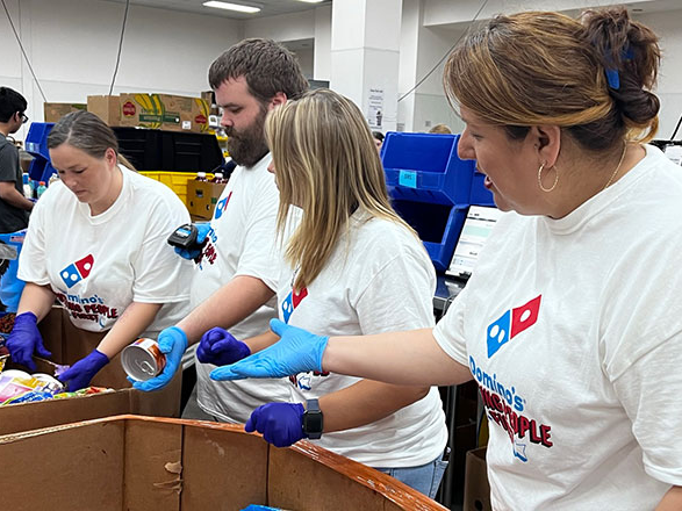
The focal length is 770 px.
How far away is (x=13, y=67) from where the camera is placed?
424 inches

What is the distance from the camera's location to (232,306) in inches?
63.8

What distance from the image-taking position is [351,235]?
1.33m

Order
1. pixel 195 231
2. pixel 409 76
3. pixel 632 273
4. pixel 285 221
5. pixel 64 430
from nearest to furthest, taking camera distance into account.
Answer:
pixel 632 273 → pixel 64 430 → pixel 285 221 → pixel 195 231 → pixel 409 76

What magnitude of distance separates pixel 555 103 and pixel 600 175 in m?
0.10

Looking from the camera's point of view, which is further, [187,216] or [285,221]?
[187,216]

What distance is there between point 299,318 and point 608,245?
0.67 m

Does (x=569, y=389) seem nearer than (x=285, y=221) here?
Yes

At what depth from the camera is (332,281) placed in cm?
133

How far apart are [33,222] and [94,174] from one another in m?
0.30

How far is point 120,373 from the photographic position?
6.15 ft

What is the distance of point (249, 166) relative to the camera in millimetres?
1839

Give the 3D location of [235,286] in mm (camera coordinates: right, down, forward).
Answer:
(-222, 65, 1635)

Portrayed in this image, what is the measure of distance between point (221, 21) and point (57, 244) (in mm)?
11113

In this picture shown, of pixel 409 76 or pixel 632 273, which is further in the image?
pixel 409 76

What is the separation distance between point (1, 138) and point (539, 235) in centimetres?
352

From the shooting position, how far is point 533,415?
0.86 m

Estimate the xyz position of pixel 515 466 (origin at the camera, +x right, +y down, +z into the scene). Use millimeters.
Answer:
(216, 261, 939)

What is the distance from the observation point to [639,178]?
803 mm

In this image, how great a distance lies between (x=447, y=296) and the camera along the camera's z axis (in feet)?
8.53

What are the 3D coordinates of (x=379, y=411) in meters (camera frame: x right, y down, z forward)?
(0.06, 0.25, 1.25)

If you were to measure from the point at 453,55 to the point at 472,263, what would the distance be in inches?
79.0

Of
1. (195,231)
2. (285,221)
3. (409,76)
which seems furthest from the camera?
(409,76)
